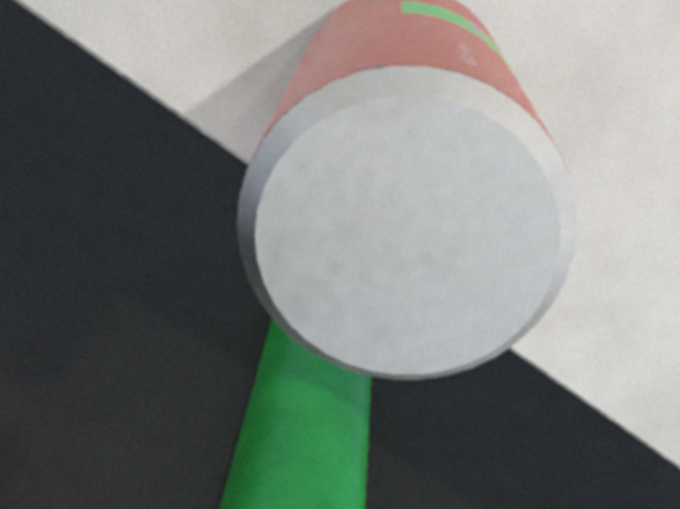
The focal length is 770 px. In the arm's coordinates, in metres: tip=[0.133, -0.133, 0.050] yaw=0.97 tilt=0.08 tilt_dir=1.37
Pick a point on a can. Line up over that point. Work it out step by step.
Can: at (406, 193)
Spot straight below the gripper: (368, 270)
Gap right in the image ≈ 0.008 m
Gap up in the image ≈ 0.015 m
Image right, in the arm's axes = (cos(yaw), sin(yaw)) = (cos(0.97), sin(0.97)) = (0.565, 0.825)
Image up, in the arm's axes = (-sin(yaw), cos(yaw)) = (-0.825, 0.565)
Move = gap right × image right + gap up × image up = 0.008 × (0.565, 0.825) + 0.015 × (-0.825, 0.565) = (-0.008, 0.015) m
Target = tip + move = (0.133, -0.133) + (-0.008, 0.015) = (0.125, -0.118) m
Distance to move = √((-0.008)² + 0.015²) = 0.017 m
Lined up already (within 0.02 m)? 0.017 < 0.02, so yes
